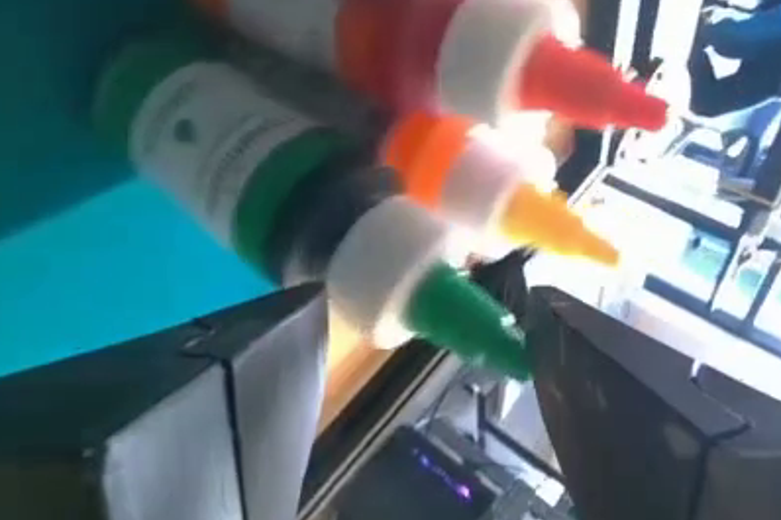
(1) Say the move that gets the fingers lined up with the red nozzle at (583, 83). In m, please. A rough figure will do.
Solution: right: 0.03 m / up: 0.04 m
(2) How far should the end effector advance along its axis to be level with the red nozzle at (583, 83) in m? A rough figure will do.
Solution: 0.02 m
